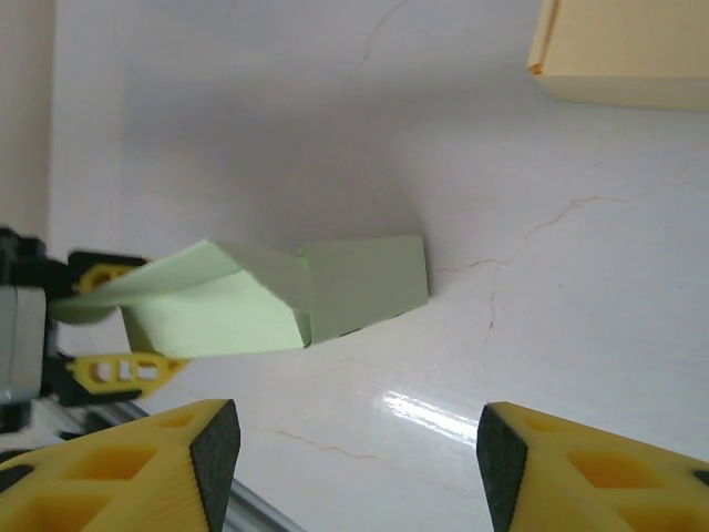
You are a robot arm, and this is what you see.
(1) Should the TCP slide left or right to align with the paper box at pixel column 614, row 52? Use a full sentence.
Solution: To grasp the paper box at pixel column 614, row 52, the jaws have to slide right.
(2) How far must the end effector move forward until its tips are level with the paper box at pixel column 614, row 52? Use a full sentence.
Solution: Projected onto the approach axis, the distance from the fingertips to the paper box at pixel column 614, row 52 comes to 117 millimetres.
